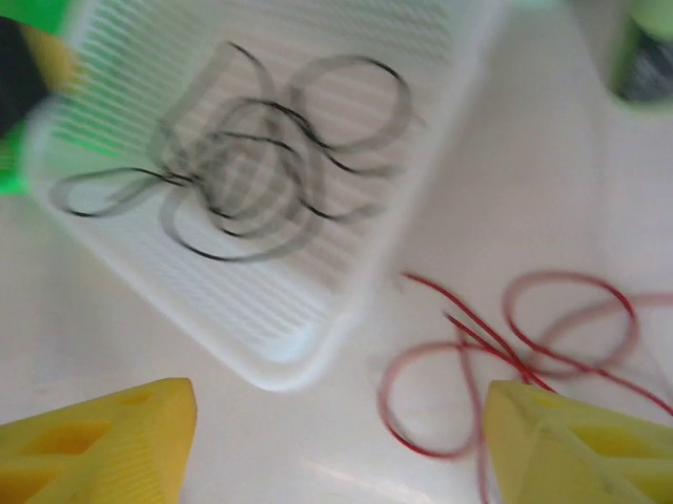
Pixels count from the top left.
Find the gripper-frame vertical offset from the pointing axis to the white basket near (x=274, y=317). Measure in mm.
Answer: 96 millimeters down
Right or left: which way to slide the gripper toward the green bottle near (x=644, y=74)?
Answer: right
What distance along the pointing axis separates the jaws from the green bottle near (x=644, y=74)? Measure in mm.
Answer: around 159 millimeters
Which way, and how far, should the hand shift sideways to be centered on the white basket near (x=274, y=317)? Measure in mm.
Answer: 44 millimeters to the left
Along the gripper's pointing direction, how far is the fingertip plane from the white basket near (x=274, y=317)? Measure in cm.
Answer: around 16.5 centimeters
